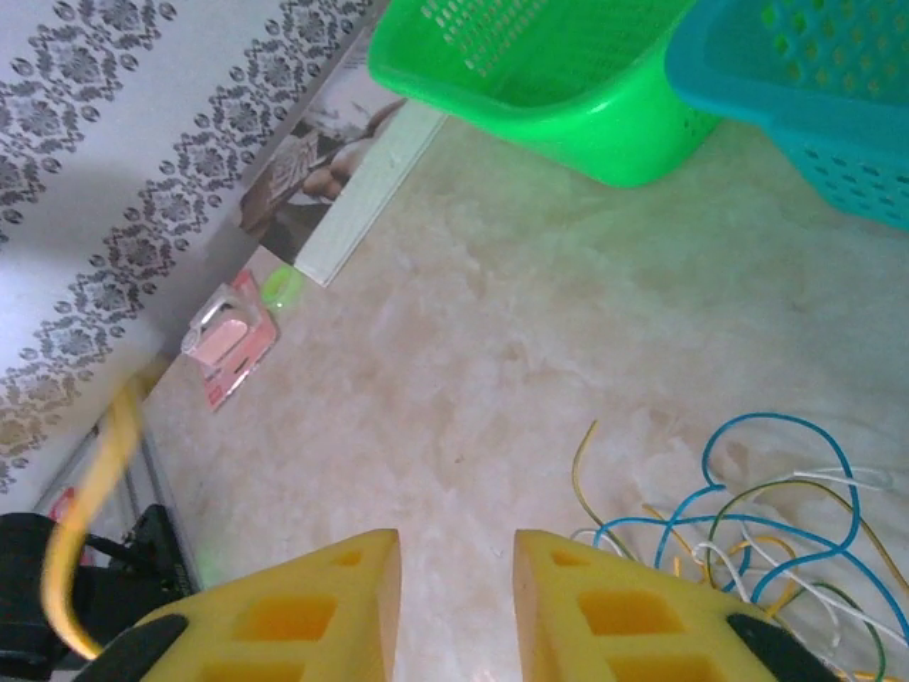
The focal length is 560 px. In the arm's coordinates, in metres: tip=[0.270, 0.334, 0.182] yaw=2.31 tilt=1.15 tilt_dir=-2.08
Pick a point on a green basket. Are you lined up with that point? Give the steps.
Green basket: pixel (560, 77)
Going straight down, the gripper lands at: (716, 644)
Error right in the picture ≈ -0.010 m
Error up in the picture ≈ 0.362 m
Picture right, in the arm's axes = (cos(yaw), sin(yaw)) = (cos(2.31), sin(2.31)) = (-0.674, 0.739)
Picture up, in the arm's axes = (-sin(yaw), cos(yaw)) = (-0.739, -0.674)
Move = error right × picture right + error up × picture up = -0.010 × (-0.674, 0.739) + 0.362 × (-0.739, -0.674) = (-0.261, -0.251) m
New position = tip + move = (0.270, 0.334) + (-0.261, -0.251) = (0.009, 0.083) m
Length of the move = √((-0.261)² + (-0.251)²) = 0.362 m
Lined up (within 0.02 m)? 0.362 ≥ 0.02, so no
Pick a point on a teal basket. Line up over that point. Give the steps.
Teal basket: pixel (810, 70)
Going straight down, the gripper lands at: (716, 644)
Error right in the picture ≈ 0.103 m
Error up in the picture ≈ 0.194 m
Picture right, in the arm's axes = (cos(yaw), sin(yaw)) = (cos(2.31), sin(2.31)) = (-0.674, 0.739)
Picture up, in the arm's axes = (-sin(yaw), cos(yaw)) = (-0.739, -0.674)
Move = error right × picture right + error up × picture up = 0.103 × (-0.674, 0.739) + 0.194 × (-0.739, -0.674) = (-0.213, -0.055) m
New position = tip + move = (0.270, 0.334) + (-0.213, -0.055) = (0.057, 0.279) m
Length of the move = √((-0.213)² + (-0.055)²) = 0.220 m
Lined up already (within 0.02 m)? 0.220 ≥ 0.02, so no
